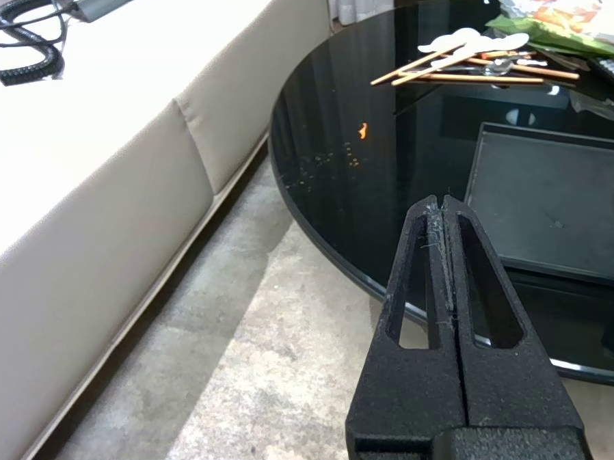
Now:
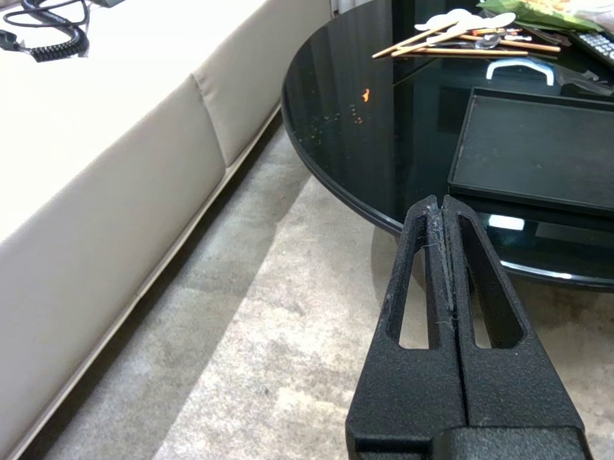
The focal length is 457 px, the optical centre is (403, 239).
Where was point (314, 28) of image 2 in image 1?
[312, 45]
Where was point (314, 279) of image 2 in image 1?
[308, 319]
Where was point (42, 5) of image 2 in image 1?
[15, 20]
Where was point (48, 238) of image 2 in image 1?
[0, 298]
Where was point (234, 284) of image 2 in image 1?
[221, 323]
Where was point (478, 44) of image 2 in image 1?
[488, 70]
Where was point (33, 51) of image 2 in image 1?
[0, 74]
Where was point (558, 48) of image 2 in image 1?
[577, 75]
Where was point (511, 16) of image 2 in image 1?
[523, 37]
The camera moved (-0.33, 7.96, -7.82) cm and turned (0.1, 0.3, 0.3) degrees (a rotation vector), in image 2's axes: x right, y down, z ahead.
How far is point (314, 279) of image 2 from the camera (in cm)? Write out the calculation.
In image 1: (308, 319)
Lens distortion: small
With the camera's turn undone = (308, 319) rotated by (-0.1, -0.3, -0.3) degrees = (306, 320)
Disparity in y = 320 − 279 = 41 px
Pixels from centre = 320 − 239 = 81 px
Depth = (focal length × move down − pixels from centre × move ahead) ÷ disparity = (457 × 7.96 − 81 × (-7.82)) ÷ 41 = (3637.72 − (-633.42)) ÷ 41 = 4271.14 ÷ 41 = 104.2 cm
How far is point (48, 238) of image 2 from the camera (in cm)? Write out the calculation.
In image 1: (0, 298)
Lens distortion: small
With the camera's turn undone = (0, 298) rotated by (-0.1, -0.3, -0.3) degrees = (-4, 301)
Disparity in y = 301 − 238 = 63 px
Pixels from centre = 301 − 239 = 62 px
Depth = (focal length × move down − pixels from centre × move ahead) ÷ disparity = (457 × 7.96 − 62 × (-7.82)) ÷ 63 = (3637.72 − (-484.84)) ÷ 63 = 4122.56 ÷ 63 = 65.4 cm
